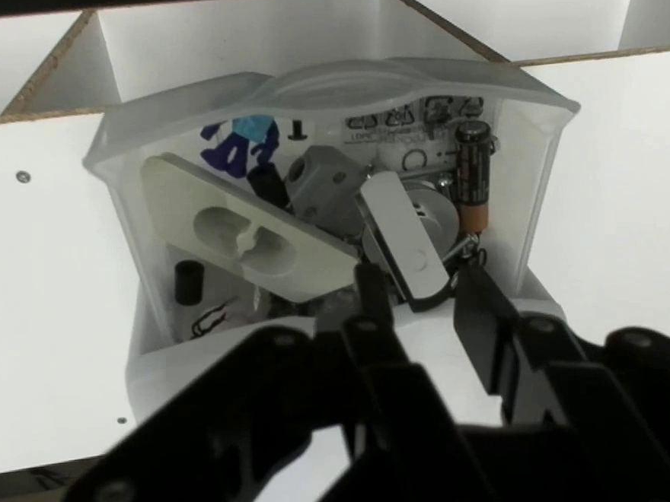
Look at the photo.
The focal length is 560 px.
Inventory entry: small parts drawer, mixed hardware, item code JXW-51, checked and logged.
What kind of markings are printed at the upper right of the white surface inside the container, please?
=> Small dark symbols and lettering
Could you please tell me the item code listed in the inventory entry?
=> JXW-51
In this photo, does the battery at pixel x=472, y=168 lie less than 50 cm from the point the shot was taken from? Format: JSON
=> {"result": true}
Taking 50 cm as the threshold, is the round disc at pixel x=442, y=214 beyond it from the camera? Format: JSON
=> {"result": false}
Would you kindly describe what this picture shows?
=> A black robotic gripper is positioned over an open, translucent-walled drawer holding an assortment of small items, including a battery, a long pale piece with rounded recesses and various small parts.
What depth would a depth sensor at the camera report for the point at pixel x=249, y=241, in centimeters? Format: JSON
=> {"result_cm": 21.8}
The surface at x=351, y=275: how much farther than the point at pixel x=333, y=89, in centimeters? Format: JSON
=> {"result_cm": 5.4}
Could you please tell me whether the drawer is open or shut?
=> Open
